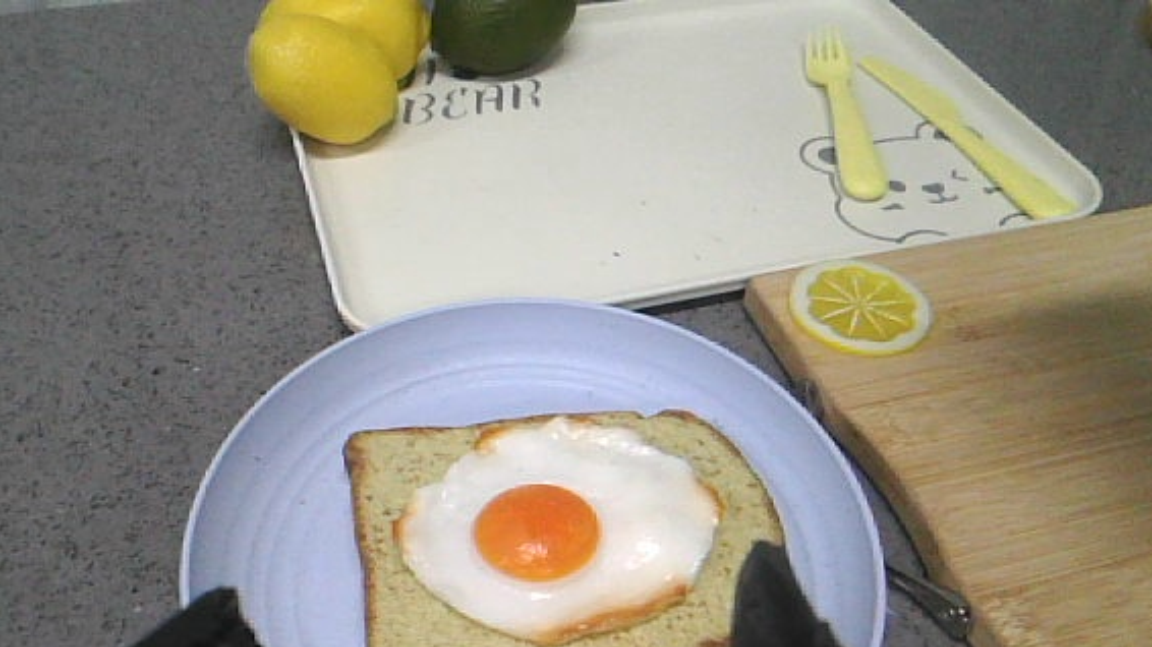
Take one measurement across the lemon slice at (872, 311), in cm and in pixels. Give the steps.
Actual size ≈ 5.7 cm
Endpoints: (792, 285), (927, 330)
Apparent size = √((927 - 792)² + (330 - 285)²) = 142 px
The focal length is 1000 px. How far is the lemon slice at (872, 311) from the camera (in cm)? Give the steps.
Distance = focal length · actual size / apparent size = 1000 · 5.7 / 142 = 40.1 cm
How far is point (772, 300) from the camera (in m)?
0.423
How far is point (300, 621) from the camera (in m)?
0.327
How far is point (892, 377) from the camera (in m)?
0.394
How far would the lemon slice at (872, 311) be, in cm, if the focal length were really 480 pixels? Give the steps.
Distance = focal length · actual size / apparent size = 480 · 5.7 / 142 = 19.3 cm
